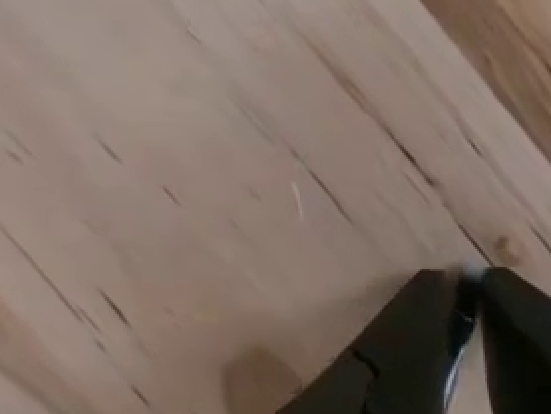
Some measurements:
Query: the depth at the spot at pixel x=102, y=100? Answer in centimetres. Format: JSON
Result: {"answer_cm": 9.3}
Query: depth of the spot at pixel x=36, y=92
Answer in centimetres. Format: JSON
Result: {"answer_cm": 9.5}
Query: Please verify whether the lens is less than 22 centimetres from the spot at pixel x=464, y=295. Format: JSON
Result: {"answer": true}
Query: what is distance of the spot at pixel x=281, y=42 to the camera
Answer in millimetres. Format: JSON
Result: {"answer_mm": 86}
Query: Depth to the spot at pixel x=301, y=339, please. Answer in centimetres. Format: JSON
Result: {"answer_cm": 9.6}
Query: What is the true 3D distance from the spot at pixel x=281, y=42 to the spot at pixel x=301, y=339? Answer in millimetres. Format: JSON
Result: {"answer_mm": 42}
